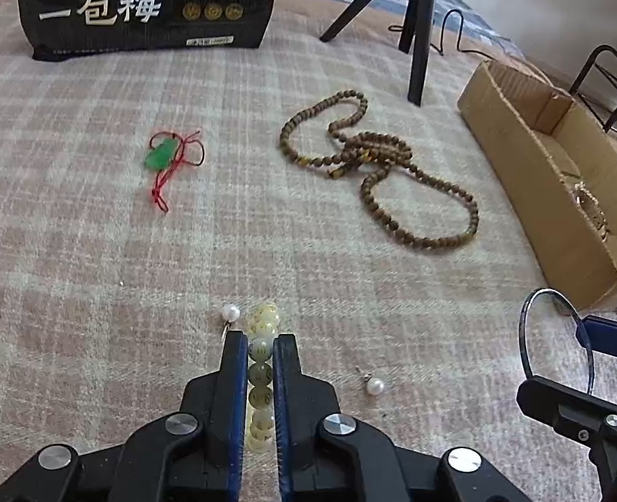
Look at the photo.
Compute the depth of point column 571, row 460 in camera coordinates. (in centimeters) approximately 19.5 centimeters
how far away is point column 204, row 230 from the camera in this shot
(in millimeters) approximately 225 millimeters
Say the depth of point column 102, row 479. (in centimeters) approximately 5.8 centimeters
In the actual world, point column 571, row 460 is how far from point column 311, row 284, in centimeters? approximately 20.9 centimeters
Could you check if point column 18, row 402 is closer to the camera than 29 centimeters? yes
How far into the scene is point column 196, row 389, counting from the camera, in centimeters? approximately 9.0 centimeters
